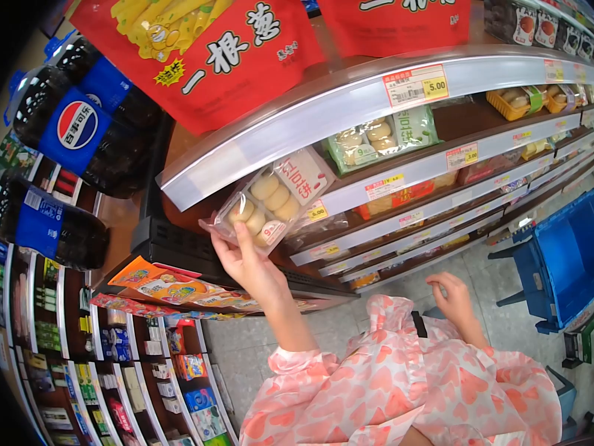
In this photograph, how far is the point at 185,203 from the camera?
0.25 metres

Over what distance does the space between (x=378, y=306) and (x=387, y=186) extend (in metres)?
0.35

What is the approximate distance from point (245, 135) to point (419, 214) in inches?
17.35

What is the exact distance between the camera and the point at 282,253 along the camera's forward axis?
0.61 meters

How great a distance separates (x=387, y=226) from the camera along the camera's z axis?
0.50 meters

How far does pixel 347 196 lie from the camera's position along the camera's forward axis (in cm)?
34.4

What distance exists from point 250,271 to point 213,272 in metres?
0.07

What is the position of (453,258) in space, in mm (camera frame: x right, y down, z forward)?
(1003, 227, 1202)

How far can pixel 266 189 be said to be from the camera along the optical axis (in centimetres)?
29.0

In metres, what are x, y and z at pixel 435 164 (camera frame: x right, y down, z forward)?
(0.215, -0.095, 0.302)

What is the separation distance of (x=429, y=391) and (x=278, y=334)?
225mm

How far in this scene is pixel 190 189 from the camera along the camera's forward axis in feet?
0.79

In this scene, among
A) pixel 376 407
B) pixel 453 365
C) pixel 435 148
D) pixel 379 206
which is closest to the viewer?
pixel 376 407

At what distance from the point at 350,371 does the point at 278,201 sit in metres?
0.25

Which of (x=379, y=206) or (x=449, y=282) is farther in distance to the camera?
(x=379, y=206)

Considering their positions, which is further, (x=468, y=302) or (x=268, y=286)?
(x=468, y=302)

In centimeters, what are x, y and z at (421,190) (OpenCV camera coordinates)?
(27.1, -7.4, 44.2)

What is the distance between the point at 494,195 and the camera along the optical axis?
0.55 metres

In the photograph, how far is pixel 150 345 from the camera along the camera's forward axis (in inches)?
48.91

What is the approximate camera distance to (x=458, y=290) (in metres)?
0.34

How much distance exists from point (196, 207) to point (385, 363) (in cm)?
31.6

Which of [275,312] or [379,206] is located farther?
[379,206]

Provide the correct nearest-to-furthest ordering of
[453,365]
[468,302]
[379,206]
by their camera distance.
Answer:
1. [453,365]
2. [468,302]
3. [379,206]
